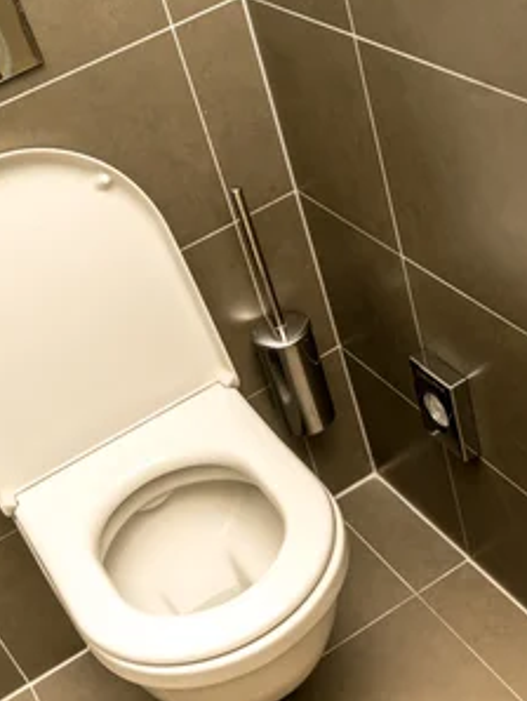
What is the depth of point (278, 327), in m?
1.78
